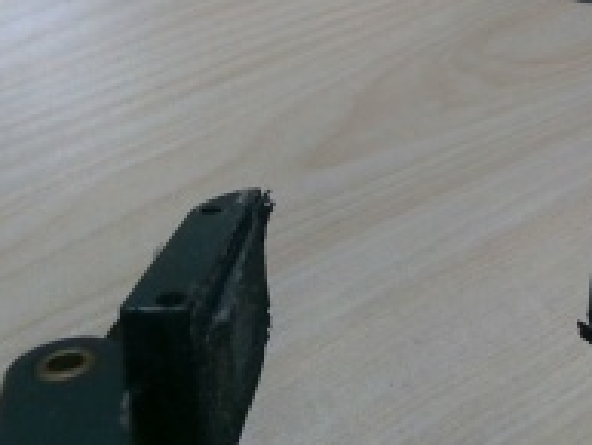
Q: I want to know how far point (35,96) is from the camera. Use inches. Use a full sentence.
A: Measured from the camera, point (35,96) is 9.7 in away.
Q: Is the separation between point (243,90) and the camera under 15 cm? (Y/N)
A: N.
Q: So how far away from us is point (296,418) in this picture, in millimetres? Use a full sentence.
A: Point (296,418) appears at a camera distance of 175 mm.
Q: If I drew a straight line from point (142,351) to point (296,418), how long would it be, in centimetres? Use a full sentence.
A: A string stretched from point (142,351) to point (296,418) would measure 11.0 cm.
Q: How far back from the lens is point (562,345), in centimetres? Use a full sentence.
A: Point (562,345) lies at roughly 18.3 cm from the camera.
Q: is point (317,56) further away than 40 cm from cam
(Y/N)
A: N.
